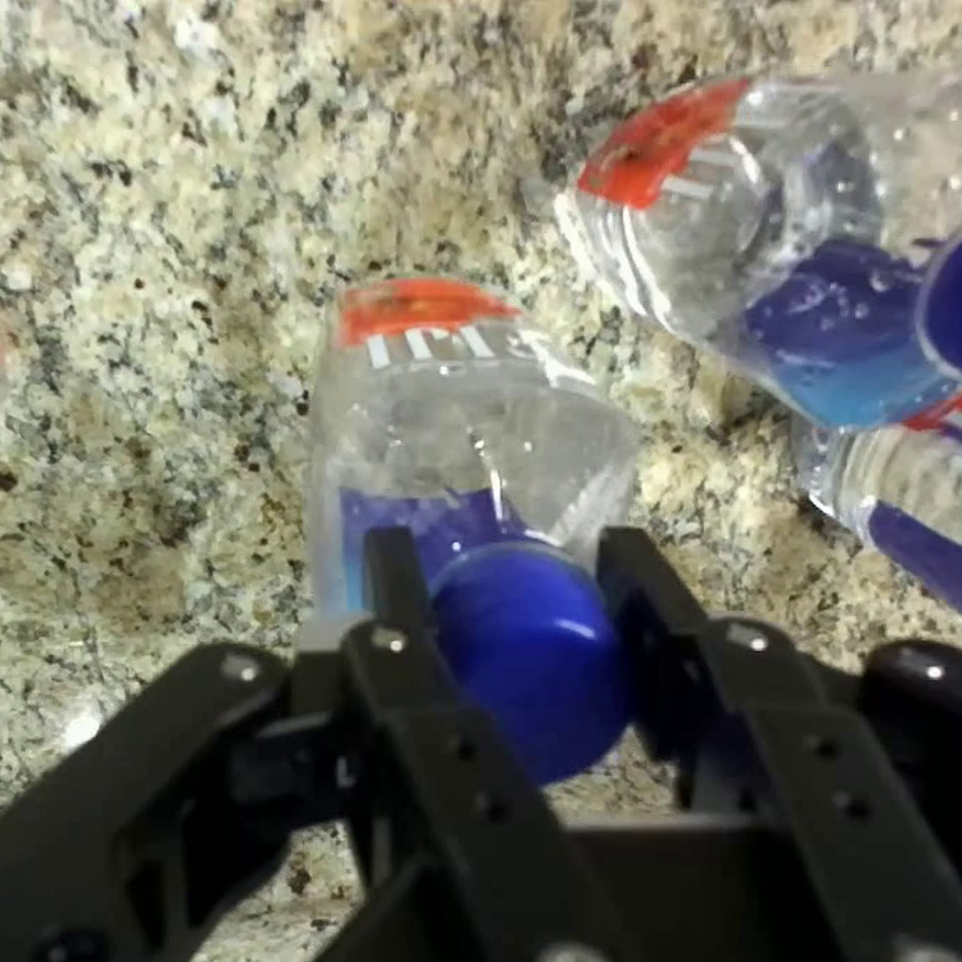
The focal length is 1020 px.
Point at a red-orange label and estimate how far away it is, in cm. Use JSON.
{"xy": [648, 147], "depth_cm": 26.8}
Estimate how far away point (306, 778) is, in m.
0.120
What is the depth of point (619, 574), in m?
0.155
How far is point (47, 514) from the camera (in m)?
0.356
